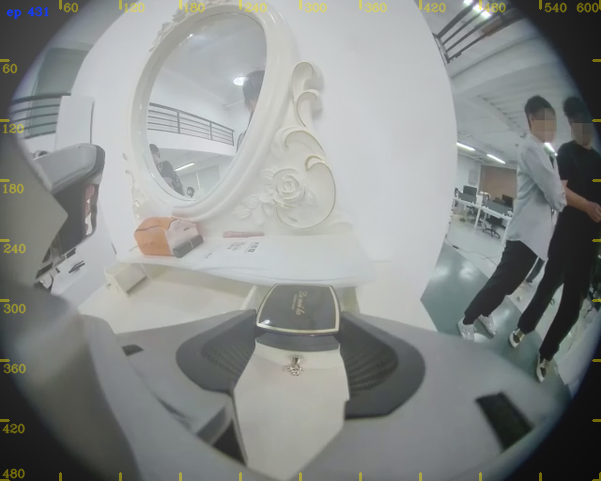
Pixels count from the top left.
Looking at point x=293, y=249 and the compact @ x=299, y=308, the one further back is point x=293, y=249.
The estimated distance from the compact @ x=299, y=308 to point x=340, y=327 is 3 centimetres.
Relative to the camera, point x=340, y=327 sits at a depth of 9 centimetres.
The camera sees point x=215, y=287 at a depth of 28 centimetres.
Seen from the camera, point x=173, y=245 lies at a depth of 23 centimetres.
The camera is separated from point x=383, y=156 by 23 centimetres.
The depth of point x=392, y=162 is 23 centimetres.
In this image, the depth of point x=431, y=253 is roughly 30 centimetres.
